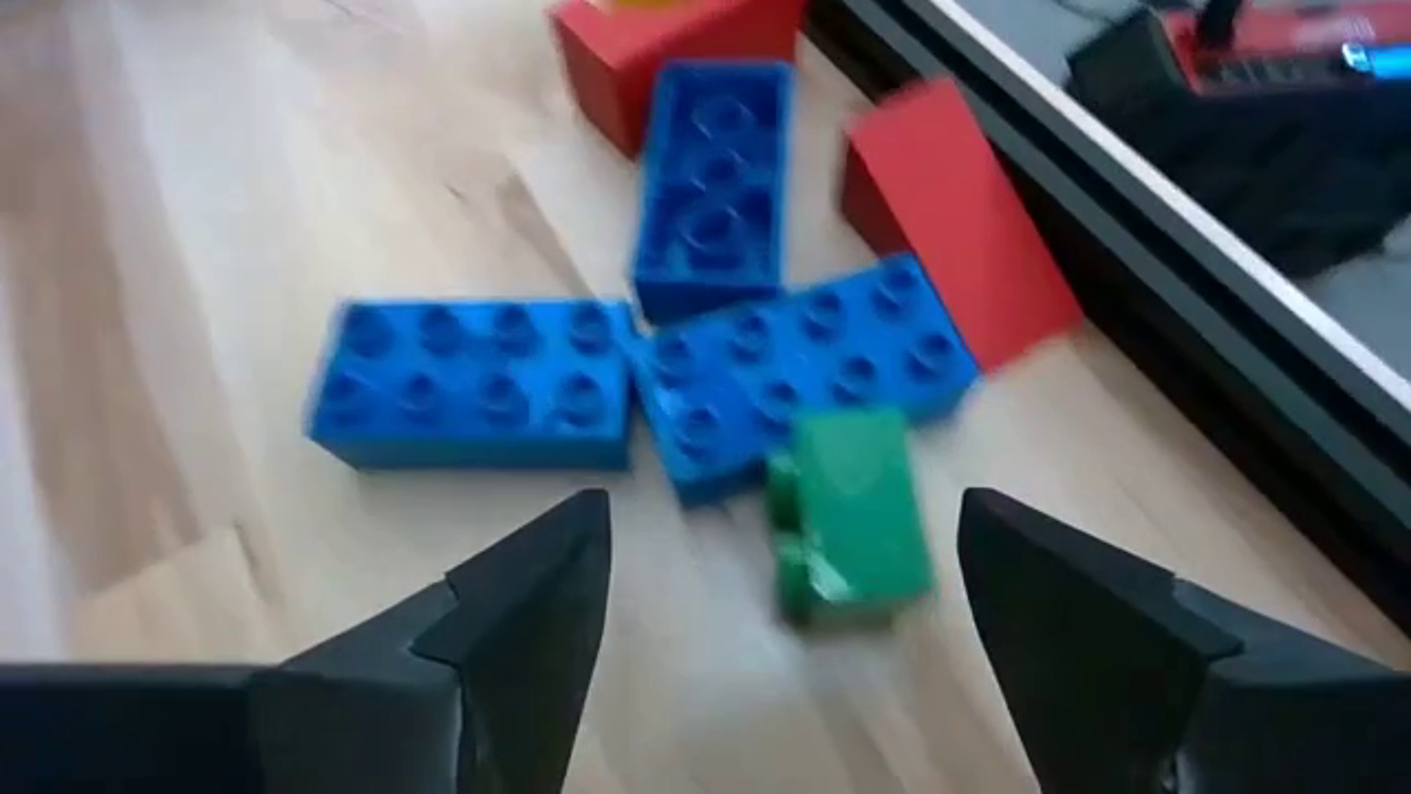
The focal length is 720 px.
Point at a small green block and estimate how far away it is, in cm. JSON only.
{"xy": [849, 519], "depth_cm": 11.7}
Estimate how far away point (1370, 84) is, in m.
0.790
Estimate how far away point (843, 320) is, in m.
0.141
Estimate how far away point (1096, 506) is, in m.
0.145
